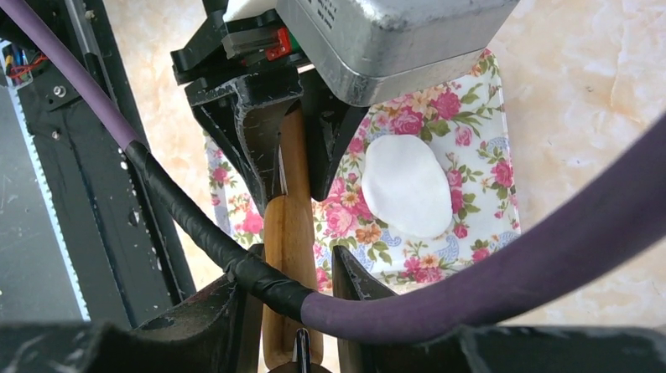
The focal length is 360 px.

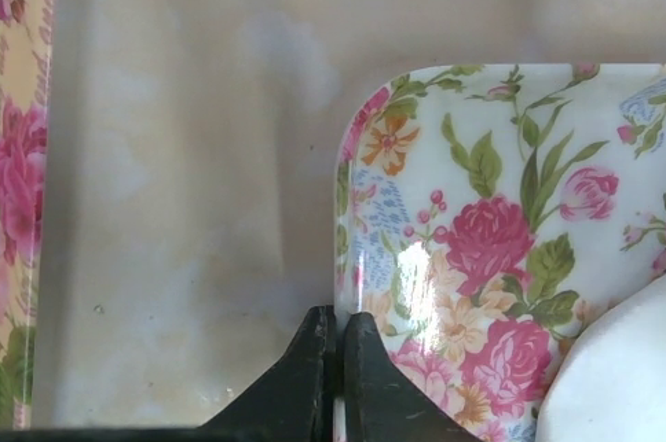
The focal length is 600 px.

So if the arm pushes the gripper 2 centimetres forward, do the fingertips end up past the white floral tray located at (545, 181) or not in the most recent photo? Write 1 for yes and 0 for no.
0
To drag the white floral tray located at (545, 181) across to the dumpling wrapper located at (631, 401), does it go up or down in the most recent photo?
Down.
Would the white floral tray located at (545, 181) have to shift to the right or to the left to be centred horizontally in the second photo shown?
Left.
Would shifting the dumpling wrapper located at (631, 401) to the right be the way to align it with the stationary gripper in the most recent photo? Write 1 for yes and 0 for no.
0
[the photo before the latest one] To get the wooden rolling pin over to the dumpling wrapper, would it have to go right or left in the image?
Right.
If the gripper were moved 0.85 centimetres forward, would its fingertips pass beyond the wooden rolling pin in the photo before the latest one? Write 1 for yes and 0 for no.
0
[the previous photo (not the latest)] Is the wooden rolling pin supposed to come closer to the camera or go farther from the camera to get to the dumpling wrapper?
Farther.
